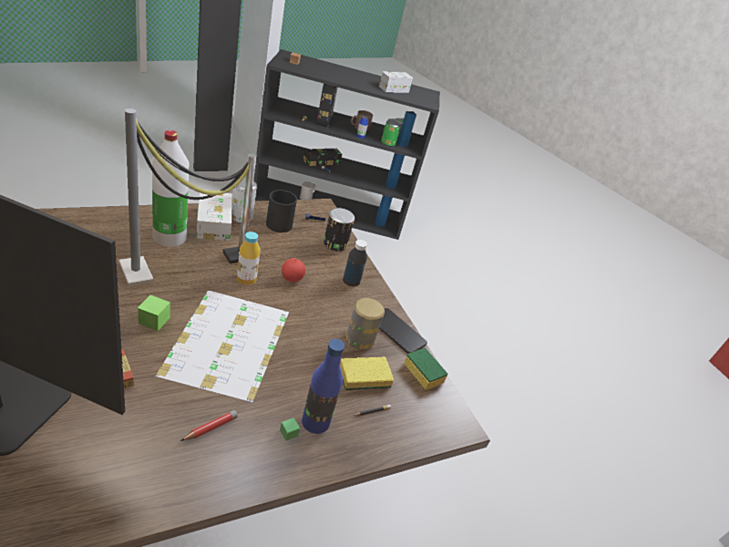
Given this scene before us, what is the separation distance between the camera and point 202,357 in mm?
1233

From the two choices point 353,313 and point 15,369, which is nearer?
point 15,369

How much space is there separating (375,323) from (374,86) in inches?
67.59

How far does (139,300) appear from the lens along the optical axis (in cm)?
132.8

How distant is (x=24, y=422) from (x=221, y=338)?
0.417 meters

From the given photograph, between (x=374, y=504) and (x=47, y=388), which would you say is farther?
(x=374, y=504)

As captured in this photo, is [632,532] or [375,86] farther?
[375,86]

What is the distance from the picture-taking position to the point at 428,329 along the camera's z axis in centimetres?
253.7

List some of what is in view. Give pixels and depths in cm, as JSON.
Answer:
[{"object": "sponge", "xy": [426, 368], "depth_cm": 131.2}, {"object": "bottle", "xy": [355, 264], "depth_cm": 150.0}]

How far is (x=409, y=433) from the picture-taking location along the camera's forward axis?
1.197 m

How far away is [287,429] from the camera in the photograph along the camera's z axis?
3.618 ft

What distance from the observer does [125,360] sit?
1.148 m

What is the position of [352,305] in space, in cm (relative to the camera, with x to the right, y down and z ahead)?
(-3.3, 8.6, 148.2)

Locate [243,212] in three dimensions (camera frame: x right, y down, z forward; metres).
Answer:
(-0.313, -0.157, 1.448)

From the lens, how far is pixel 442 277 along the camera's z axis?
2880mm

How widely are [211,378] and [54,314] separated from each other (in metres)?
0.421

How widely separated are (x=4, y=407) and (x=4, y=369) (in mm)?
93

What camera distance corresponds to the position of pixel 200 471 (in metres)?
1.025
